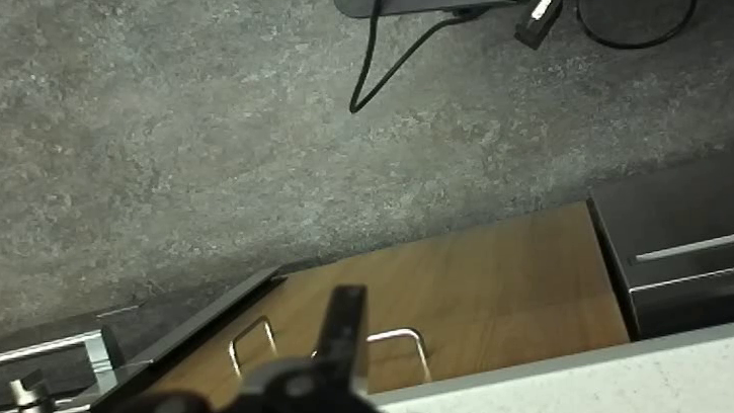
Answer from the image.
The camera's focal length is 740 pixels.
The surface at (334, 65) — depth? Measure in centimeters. around 141.4 centimeters
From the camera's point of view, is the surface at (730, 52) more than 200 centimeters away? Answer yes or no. no
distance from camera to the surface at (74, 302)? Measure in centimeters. around 165.2 centimeters
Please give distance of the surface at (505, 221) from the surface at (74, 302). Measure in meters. around 0.967 meters
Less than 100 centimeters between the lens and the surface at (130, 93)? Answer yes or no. no
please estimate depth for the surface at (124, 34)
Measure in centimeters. around 151.0 centimeters
